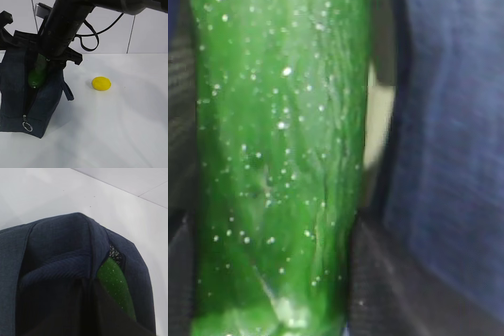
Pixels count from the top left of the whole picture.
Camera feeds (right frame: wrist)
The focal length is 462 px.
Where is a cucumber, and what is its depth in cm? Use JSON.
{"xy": [276, 152], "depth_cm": 9.3}
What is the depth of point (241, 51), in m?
0.092
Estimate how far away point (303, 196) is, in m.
0.094
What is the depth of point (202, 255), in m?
0.100
